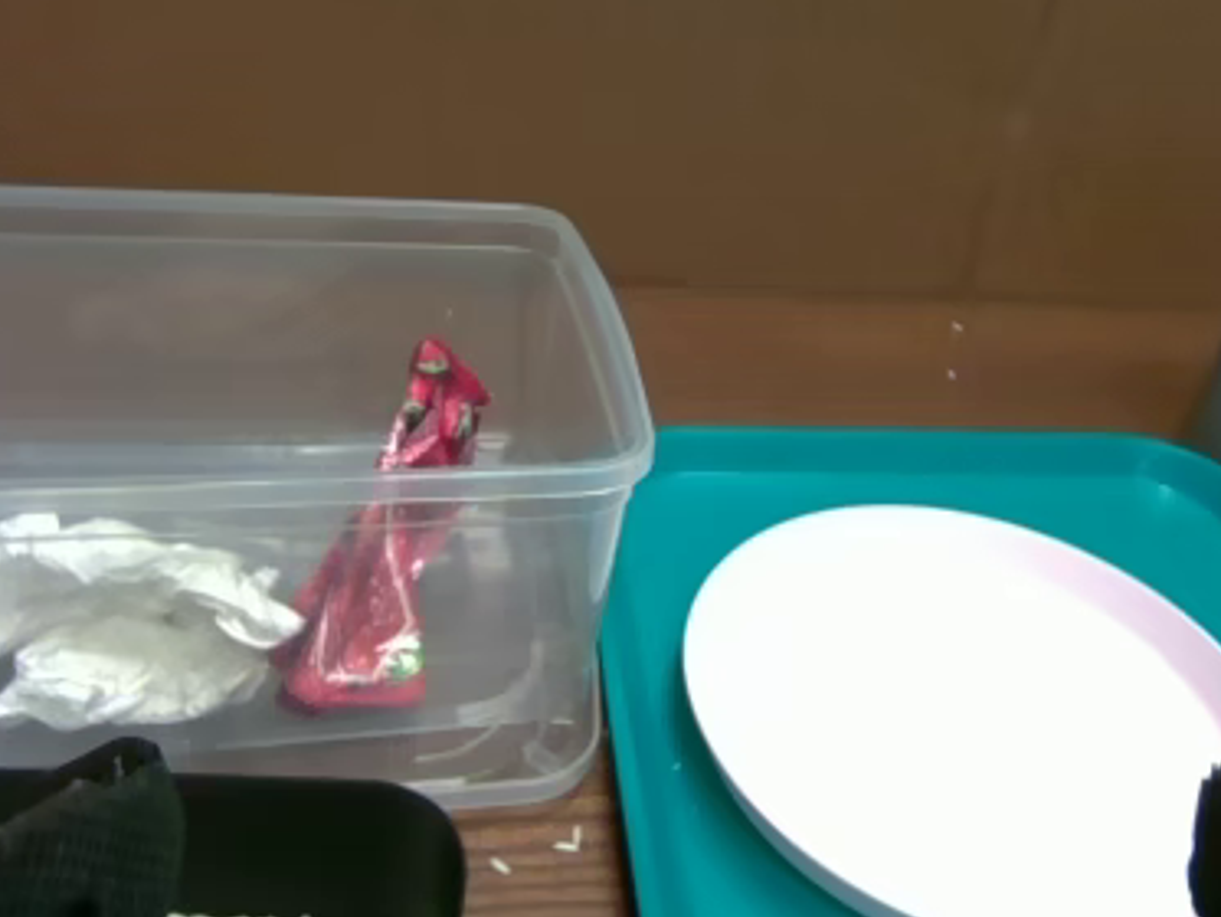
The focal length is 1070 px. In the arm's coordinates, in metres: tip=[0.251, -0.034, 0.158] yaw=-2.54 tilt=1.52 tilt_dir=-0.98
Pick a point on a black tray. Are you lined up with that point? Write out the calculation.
Black tray: at (299, 817)
Spot straight below the gripper: below the picture
Gap right in the picture ≈ -0.071 m
Gap up in the picture ≈ 0.101 m
Picture right, in the arm's axes = (cos(yaw), sin(yaw)) = (cos(-2.54), sin(-2.54)) = (-0.824, -0.566)
Picture up, in the arm's axes = (-sin(yaw), cos(yaw)) = (0.566, -0.824)
Move = gap right × picture right + gap up × picture up = -0.071 × (-0.824, -0.566) + 0.101 × (0.566, -0.824) = (0.116, -0.043) m
Target = tip + move = (0.251, -0.034) + (0.116, -0.043) = (0.367, -0.077) m
Length of the move = √(0.116² + (-0.043)²) = 0.124 m
Lined up (within 0.02 m)? 0.124 ≥ 0.02, so no
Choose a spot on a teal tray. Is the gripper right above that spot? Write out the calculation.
Teal tray: at (689, 817)
Spot straight below the gripper: below the picture
Gap right in the picture ≈ 0.024 m
Gap up in the picture ≈ 0.140 m
Picture right, in the arm's axes = (cos(yaw), sin(yaw)) = (cos(-2.54), sin(-2.54)) = (-0.824, -0.566)
Picture up, in the arm's axes = (-sin(yaw), cos(yaw)) = (0.566, -0.824)
Move = gap right × picture right + gap up × picture up = 0.024 × (-0.824, -0.566) + 0.140 × (0.566, -0.824) = (0.059, -0.129) m
Target = tip + move = (0.251, -0.034) + (0.059, -0.129) = (0.310, -0.163) m
Length of the move = √(0.059² + (-0.129)²) = 0.142 m
Lined up (within 0.02 m)? 0.142 ≥ 0.02, so no
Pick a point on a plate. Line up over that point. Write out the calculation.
Plate: at (967, 715)
Spot straight below the gripper: below the picture
Gap right in the picture ≈ 0.111 m
Gap up in the picture ≈ 0.181 m
Picture right, in the arm's axes = (cos(yaw), sin(yaw)) = (cos(-2.54), sin(-2.54)) = (-0.824, -0.566)
Picture up, in the arm's axes = (-sin(yaw), cos(yaw)) = (0.566, -0.824)
Move = gap right × picture right + gap up × picture up = 0.111 × (-0.824, -0.566) + 0.181 × (0.566, -0.824) = (0.011, -0.212) m
Target = tip + move = (0.251, -0.034) + (0.011, -0.212) = (0.262, -0.246) m
Length of the move = √(0.011² + (-0.212)²) = 0.212 m
Lined up before the move (within 0.02 m)? 0.212 ≥ 0.02, so no
